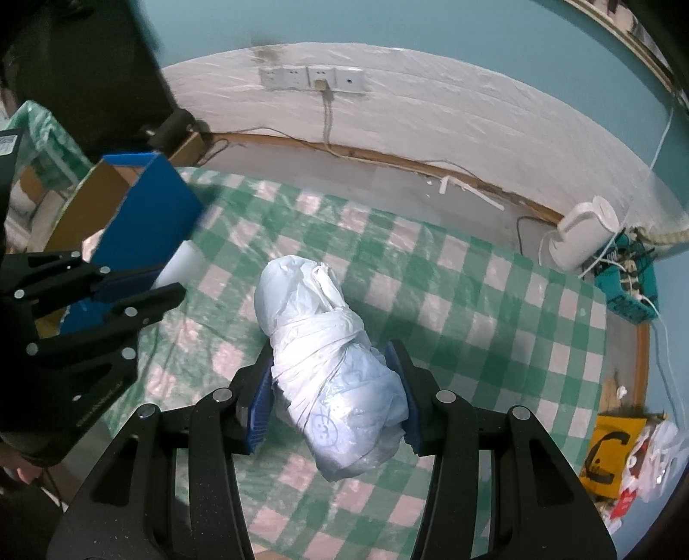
the spot at pixel x=415, y=291 vs the spot at pixel x=289, y=165, which is further away
Return JSON.
Answer:
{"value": "spot at pixel x=289, y=165"}
the spot at pixel x=339, y=349 vs the spot at pixel x=493, y=262, which is further away
Return JSON.
Answer:
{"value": "spot at pixel x=493, y=262"}
the spot at pixel x=504, y=104 vs the spot at pixel x=416, y=114, which is further away
Return JSON.
Answer:
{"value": "spot at pixel x=416, y=114"}
